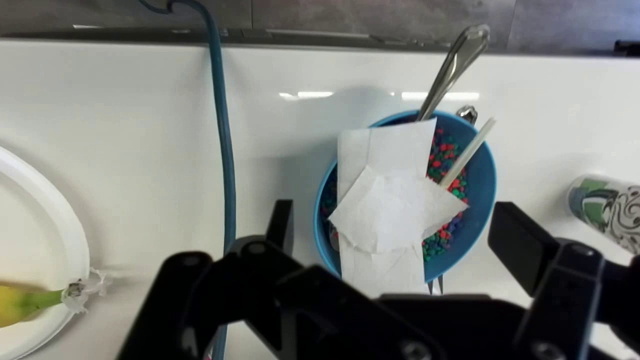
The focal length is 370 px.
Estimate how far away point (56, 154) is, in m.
0.28
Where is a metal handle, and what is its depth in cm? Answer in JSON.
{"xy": [452, 70], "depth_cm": 26.6}
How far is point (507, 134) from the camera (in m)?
0.40
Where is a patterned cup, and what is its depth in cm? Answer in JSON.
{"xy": [602, 205], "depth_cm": 40.8}
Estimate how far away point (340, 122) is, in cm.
33.9
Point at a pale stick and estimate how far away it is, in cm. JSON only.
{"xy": [467, 152], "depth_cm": 30.9}
